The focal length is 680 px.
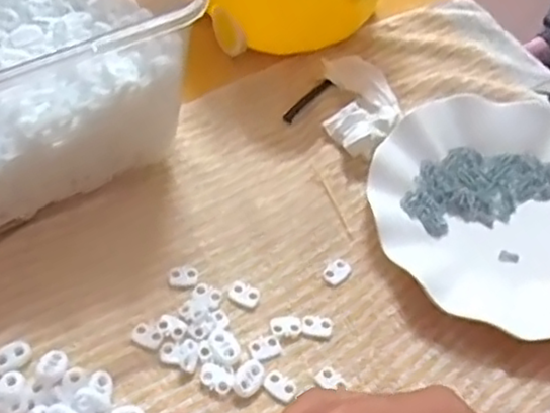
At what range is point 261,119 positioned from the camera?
50.3cm

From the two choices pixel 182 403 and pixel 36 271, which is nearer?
pixel 182 403

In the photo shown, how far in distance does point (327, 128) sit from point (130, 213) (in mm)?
150

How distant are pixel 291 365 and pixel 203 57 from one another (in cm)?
27.4

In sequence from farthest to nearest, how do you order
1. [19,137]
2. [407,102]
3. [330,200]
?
[407,102]
[330,200]
[19,137]

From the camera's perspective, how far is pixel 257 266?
17.13 inches

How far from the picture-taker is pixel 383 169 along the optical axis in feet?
1.517

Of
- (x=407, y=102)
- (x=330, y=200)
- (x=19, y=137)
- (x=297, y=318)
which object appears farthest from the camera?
(x=407, y=102)

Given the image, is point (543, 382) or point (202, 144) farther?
point (202, 144)

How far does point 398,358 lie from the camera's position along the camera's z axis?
0.403 meters

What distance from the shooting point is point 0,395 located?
367mm

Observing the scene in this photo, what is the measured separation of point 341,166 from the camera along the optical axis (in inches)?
19.01

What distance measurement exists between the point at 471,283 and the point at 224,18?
0.879ft

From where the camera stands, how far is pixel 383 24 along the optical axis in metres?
0.577

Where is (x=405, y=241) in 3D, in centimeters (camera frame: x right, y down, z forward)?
(8.3, 2.2, 43.8)

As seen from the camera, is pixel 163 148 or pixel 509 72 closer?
pixel 163 148

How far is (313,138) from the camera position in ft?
1.619

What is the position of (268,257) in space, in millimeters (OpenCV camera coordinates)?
(-4, 33, 440)

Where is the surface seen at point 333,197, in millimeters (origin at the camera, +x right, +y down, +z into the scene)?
(39, -6, 467)

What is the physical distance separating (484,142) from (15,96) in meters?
0.319

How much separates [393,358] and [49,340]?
0.204m

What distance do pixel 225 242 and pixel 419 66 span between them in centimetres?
22.5

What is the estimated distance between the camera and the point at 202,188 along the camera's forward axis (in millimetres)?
468
